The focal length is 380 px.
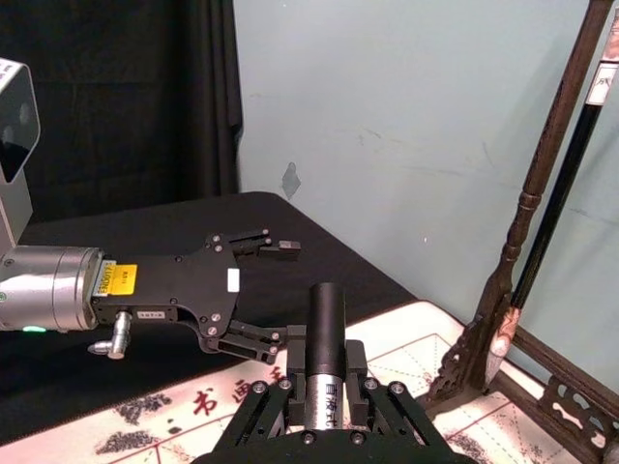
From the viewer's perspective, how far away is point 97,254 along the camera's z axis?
10.27 inches

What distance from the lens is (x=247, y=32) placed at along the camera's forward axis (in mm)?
767

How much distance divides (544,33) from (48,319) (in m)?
0.432

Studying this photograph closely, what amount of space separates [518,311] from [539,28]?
24.0 centimetres

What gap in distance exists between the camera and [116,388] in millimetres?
340

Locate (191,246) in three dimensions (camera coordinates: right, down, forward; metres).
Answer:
(-0.176, 0.023, 0.580)

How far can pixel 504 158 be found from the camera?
1.201 ft

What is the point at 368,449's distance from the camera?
105mm

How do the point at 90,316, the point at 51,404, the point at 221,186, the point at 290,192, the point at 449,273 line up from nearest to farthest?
the point at 90,316 < the point at 51,404 < the point at 449,273 < the point at 290,192 < the point at 221,186

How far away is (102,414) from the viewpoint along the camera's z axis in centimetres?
31.6

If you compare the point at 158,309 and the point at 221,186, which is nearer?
the point at 158,309

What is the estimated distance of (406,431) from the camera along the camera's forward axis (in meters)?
0.126

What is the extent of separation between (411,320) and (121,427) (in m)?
0.308

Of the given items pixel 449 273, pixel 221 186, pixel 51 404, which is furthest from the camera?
pixel 221 186

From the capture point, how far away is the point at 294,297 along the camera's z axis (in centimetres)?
47.7

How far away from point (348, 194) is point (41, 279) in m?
0.429

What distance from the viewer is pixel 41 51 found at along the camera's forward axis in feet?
2.162

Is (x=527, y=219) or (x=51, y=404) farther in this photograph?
(x=51, y=404)

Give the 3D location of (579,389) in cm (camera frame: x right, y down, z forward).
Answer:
(17.4, 10.1, 24.2)

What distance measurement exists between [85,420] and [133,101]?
66.3cm

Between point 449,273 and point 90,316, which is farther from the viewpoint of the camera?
point 449,273

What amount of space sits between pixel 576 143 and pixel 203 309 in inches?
9.55

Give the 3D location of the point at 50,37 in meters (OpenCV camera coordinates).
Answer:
(-0.448, -0.341, 0.659)
